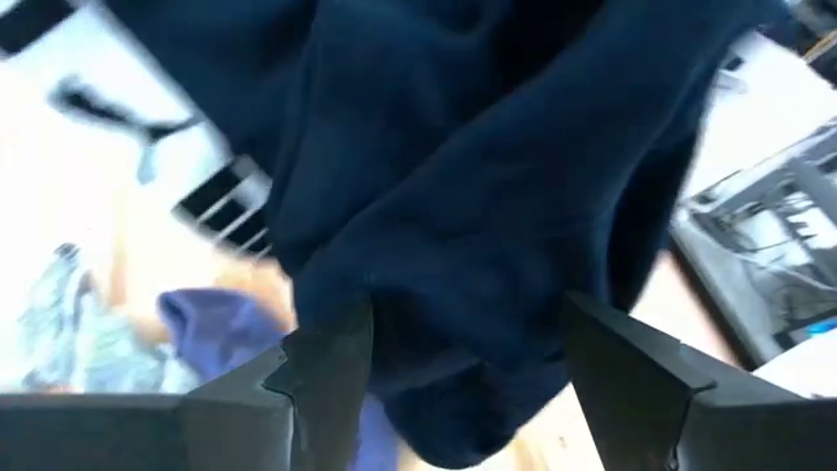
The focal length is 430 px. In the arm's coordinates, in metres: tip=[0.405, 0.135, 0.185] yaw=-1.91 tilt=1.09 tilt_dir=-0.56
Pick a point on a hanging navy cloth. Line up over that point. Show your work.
Hanging navy cloth: at (472, 262)
Where the gripper would land: (466, 309)
Error right in the image ≈ -0.006 m
Error up in the image ≈ 0.002 m
Image right, in the arm's axes = (cos(yaw), sin(yaw)) = (cos(-1.91), sin(-1.91)) = (-0.333, -0.943)
Image up, in the arm's axes = (-sin(yaw), cos(yaw)) = (0.943, -0.333)
Move = error right × image right + error up × image up = -0.006 × (-0.333, -0.943) + 0.002 × (0.943, -0.333) = (0.004, 0.005) m
Target = tip + move = (0.405, 0.135) + (0.004, 0.005) = (0.409, 0.140) m
Distance to move = √(0.004² + 0.005²) = 0.006 m
Lined up before the move (within 0.02 m)? 0.006 < 0.02, so yes
